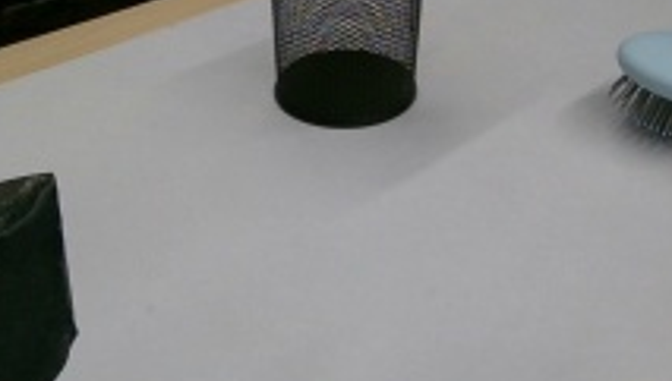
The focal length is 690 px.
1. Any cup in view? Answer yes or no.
Yes
